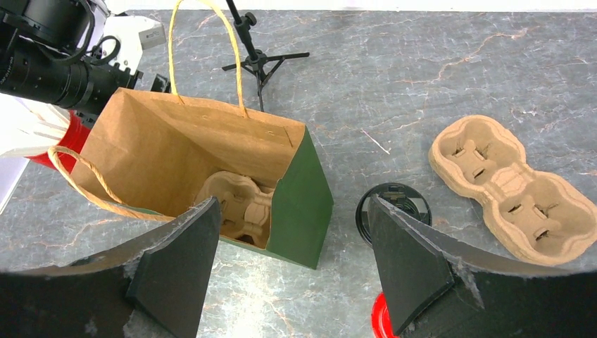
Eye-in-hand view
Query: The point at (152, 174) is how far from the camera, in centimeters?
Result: 38.4 centimeters
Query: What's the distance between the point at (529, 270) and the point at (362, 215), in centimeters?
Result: 30.7 centimeters
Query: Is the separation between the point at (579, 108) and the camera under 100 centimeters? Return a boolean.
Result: True
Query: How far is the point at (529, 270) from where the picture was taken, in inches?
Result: 2.5 inches
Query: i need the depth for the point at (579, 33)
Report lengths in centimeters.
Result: 54.0 centimeters
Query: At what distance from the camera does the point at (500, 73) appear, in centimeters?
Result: 53.8 centimeters
